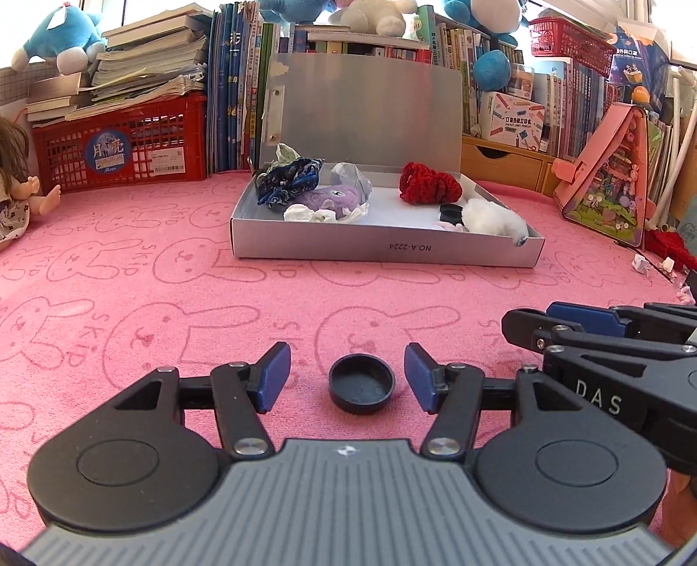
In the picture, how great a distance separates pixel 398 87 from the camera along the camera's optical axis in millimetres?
456

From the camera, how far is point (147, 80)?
350 mm

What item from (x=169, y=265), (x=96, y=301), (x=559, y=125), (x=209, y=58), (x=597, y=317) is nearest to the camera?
(x=597, y=317)

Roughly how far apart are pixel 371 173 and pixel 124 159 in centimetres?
41.4

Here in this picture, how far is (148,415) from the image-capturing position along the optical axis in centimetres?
6.2

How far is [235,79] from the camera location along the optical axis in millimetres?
412

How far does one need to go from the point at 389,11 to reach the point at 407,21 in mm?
55

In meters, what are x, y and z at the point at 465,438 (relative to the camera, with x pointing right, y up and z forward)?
(0.026, -0.036, 0.061)

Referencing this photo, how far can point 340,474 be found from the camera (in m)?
0.052

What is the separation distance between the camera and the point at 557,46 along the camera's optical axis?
0.451 meters

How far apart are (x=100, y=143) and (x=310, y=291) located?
49.3cm

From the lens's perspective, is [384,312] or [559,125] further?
[559,125]

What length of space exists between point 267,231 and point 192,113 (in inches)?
12.42

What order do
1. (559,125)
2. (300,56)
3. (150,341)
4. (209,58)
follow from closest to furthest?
(150,341) < (209,58) < (300,56) < (559,125)

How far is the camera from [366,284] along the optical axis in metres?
0.249

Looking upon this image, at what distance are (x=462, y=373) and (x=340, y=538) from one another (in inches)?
2.74

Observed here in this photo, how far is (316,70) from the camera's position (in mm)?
438

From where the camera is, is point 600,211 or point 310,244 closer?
point 310,244

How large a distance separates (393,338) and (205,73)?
469mm

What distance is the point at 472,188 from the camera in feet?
1.426

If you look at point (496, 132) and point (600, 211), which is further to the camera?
point (496, 132)

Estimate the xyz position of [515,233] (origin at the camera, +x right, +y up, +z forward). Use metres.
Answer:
(0.160, 0.038, 0.280)

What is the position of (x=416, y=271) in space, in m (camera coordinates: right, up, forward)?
(0.058, 0.001, 0.271)
